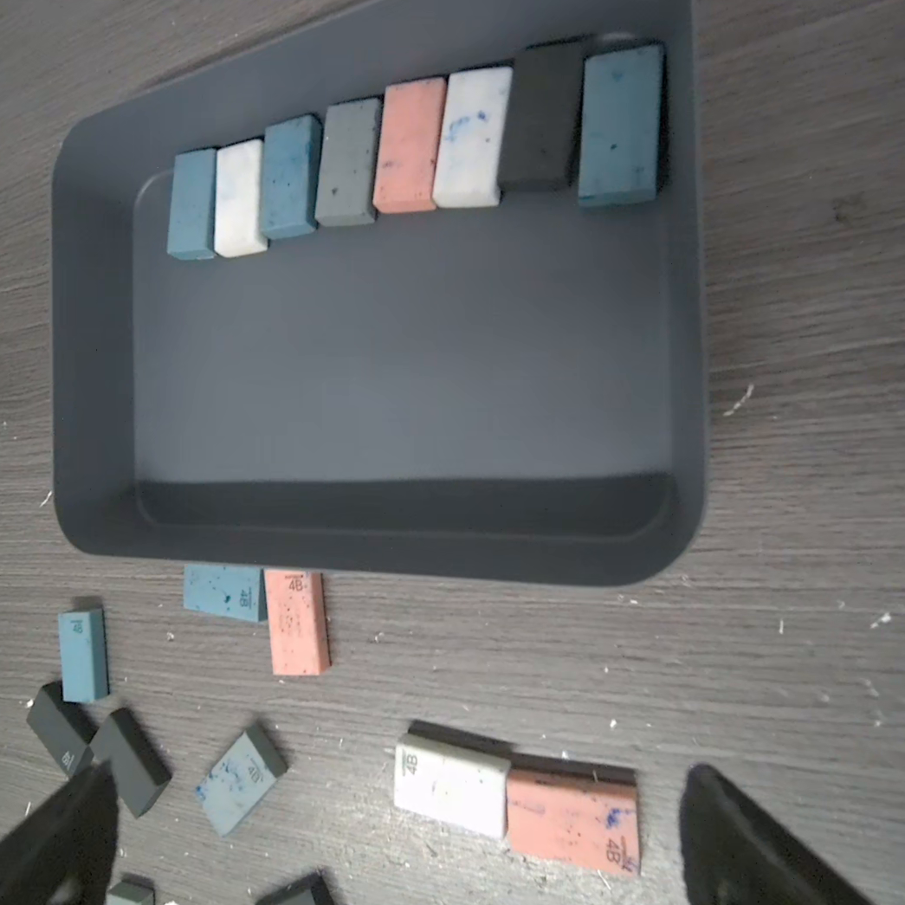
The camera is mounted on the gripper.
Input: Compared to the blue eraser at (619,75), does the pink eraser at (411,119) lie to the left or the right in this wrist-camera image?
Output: left
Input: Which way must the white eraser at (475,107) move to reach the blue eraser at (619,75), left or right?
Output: right
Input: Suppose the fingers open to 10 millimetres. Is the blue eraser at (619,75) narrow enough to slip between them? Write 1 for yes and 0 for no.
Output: 0
